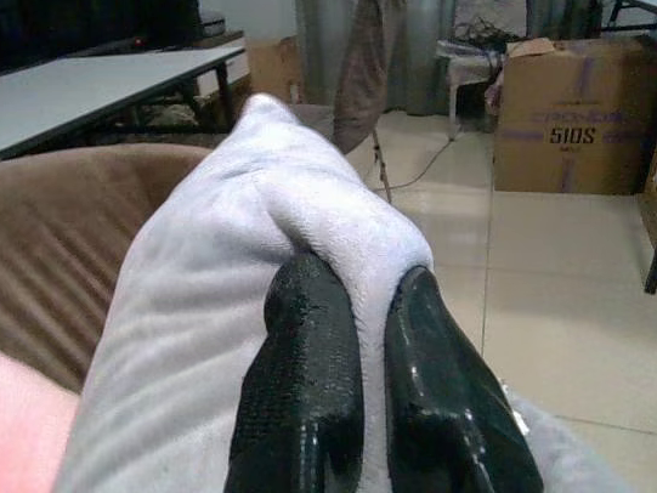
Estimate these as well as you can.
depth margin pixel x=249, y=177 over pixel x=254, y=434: 6.9 cm
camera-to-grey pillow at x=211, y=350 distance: 11.3 cm
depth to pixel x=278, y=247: 10.5 cm
